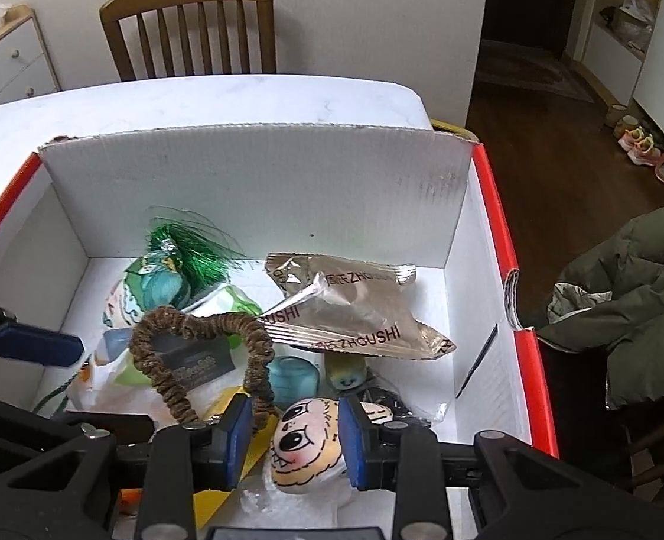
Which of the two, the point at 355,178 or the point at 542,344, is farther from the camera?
the point at 542,344

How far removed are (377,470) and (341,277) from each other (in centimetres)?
13.6

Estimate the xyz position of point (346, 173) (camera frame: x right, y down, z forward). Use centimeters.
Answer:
(0.9, -5.6, 25.6)

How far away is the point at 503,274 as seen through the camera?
0.582 feet

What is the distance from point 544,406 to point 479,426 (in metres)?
0.07

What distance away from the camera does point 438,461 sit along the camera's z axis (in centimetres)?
7.9

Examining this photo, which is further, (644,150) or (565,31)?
(565,31)

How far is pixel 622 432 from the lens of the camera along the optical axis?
52.7cm

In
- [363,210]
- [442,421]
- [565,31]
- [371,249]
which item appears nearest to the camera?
[442,421]

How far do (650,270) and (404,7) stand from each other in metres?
0.92

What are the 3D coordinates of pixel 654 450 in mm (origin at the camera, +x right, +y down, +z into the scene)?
(494, 257, 493)

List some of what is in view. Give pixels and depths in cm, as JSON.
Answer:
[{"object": "cartoon-face plush", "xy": [305, 445], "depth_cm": 17.4}, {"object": "foil packet", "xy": [347, 314], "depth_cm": 21.3}]

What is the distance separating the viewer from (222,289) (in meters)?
0.24

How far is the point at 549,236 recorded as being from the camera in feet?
4.62

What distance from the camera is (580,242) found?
4.579 ft

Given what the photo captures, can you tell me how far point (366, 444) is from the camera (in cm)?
9.9

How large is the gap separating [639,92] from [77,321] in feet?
8.42

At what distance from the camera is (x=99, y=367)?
0.668 ft
